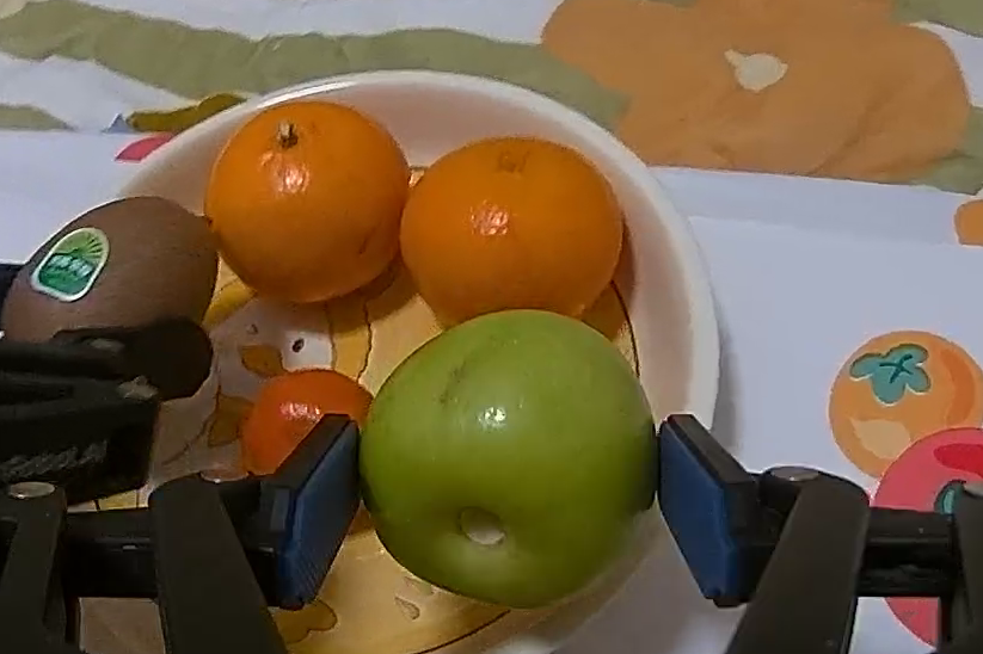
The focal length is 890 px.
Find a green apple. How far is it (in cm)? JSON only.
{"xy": [511, 438], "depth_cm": 12.0}
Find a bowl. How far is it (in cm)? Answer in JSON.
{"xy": [372, 622], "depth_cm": 19.9}
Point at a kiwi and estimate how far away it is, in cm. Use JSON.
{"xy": [133, 260], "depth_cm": 20.1}
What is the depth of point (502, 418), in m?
0.121
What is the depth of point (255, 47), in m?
0.680
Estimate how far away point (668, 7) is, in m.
0.608
